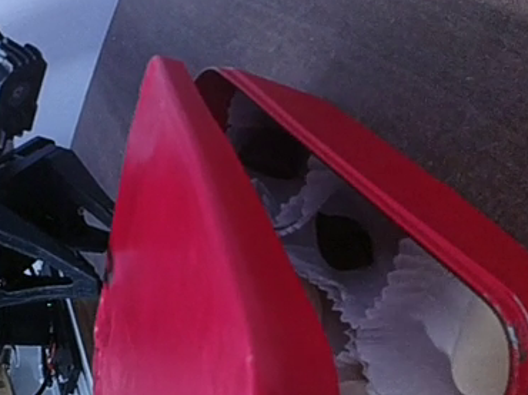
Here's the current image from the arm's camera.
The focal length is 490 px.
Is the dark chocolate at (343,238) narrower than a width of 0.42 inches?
No
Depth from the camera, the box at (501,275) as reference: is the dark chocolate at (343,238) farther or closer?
farther
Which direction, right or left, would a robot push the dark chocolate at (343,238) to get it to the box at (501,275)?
right
